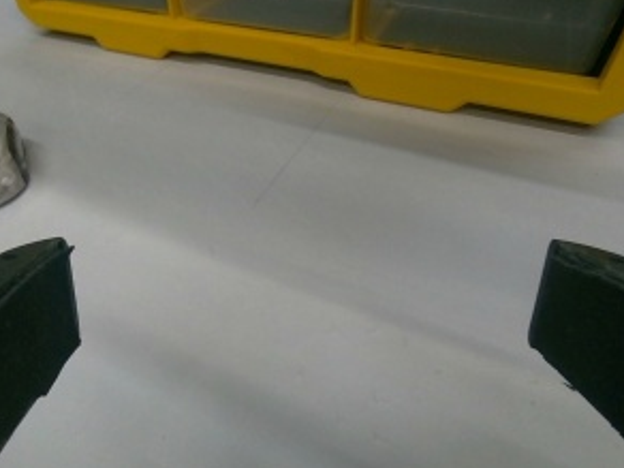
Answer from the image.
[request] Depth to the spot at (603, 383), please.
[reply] 80 mm
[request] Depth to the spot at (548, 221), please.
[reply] 196 mm
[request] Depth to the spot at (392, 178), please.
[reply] 215 mm
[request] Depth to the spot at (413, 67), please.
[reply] 244 mm
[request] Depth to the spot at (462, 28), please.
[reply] 238 mm
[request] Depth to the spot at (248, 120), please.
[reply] 249 mm
